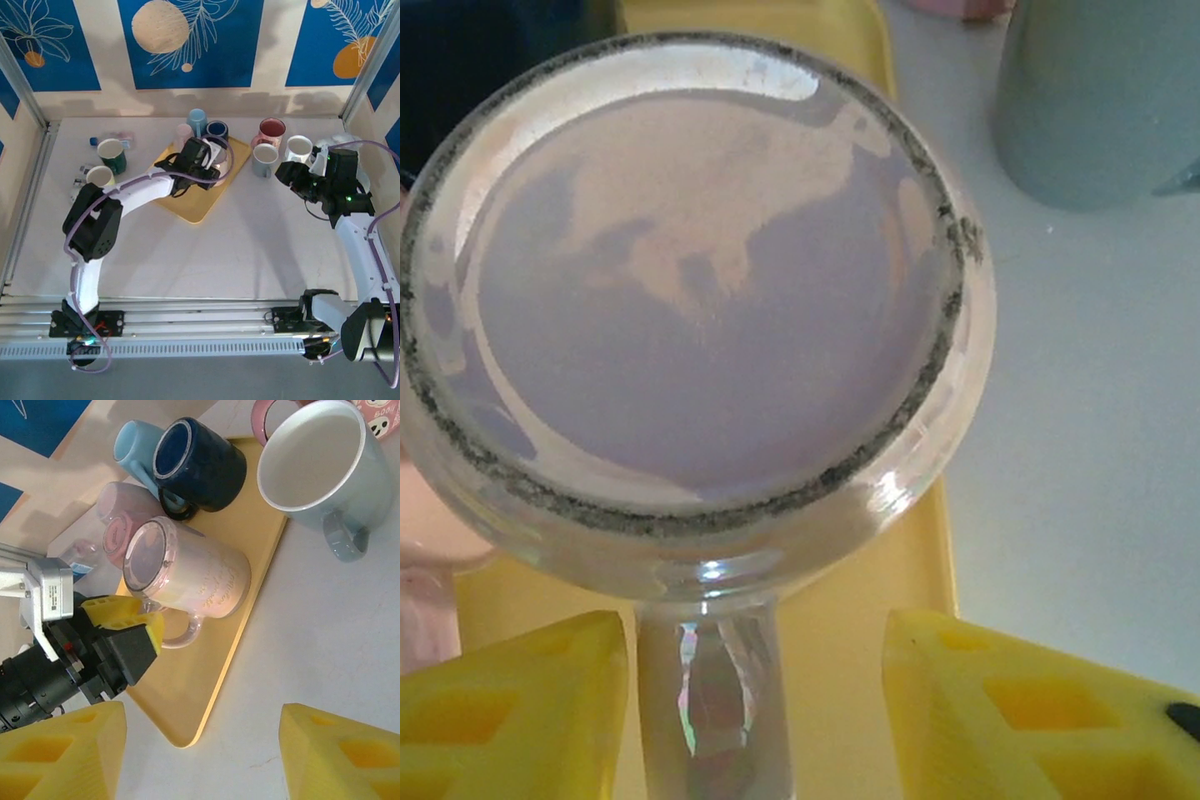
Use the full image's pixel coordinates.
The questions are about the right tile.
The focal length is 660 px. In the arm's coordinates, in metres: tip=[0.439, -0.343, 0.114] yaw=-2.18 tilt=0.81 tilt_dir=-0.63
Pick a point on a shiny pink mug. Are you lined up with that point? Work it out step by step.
Shiny pink mug: pixel (685, 298)
Spot straight below the gripper: (755, 642)
Offset right in the picture ≈ -0.009 m
Offset up in the picture ≈ 0.043 m
Picture right, in the arm's axes = (cos(yaw), sin(yaw)) = (cos(-2.18), sin(-2.18)) = (-0.572, -0.820)
Picture up, in the arm's axes = (-sin(yaw), cos(yaw)) = (0.820, -0.572)
Move = offset right × picture right + offset up × picture up = -0.009 × (-0.572, -0.820) + 0.043 × (0.820, -0.572) = (0.040, -0.017) m
Goal = tip + move = (0.439, -0.343) + (0.040, -0.017) = (0.479, -0.360) m
Length of the move = √(0.040² + (-0.017)²) = 0.043 m
Lined up (within 0.02 m)? 0.043 ≥ 0.02, so no
